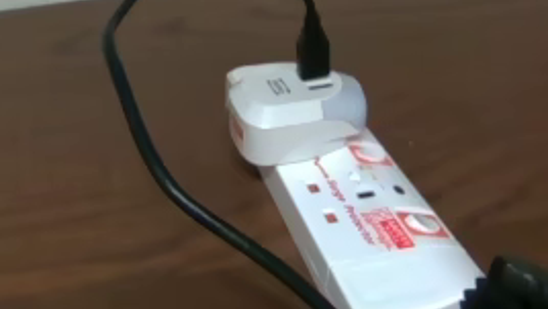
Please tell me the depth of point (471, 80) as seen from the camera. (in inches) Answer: 18.5 in.
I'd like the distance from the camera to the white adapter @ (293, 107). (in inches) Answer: 13.7 in.
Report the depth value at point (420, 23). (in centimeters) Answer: 53.7 cm.
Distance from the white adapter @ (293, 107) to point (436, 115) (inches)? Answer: 4.9 in.
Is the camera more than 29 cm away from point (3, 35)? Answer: Yes.
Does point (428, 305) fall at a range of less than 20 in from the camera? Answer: Yes.
